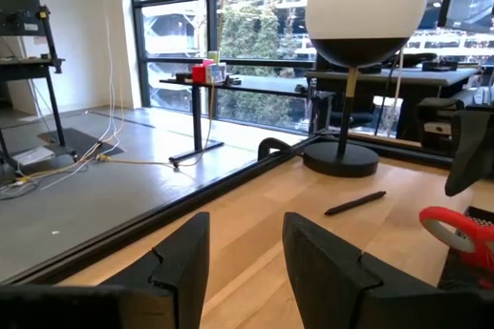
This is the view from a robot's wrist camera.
**If I want the fingers aimed exactly at the red-handled scissors, how do I shift them without going forward? Answer in cm.**
right by 16.4 centimeters / down by 6.0 centimeters

**How much reach is still needed along the approach axis to get level with the red-handled scissors? Answer in cm.**
7.7 centimeters

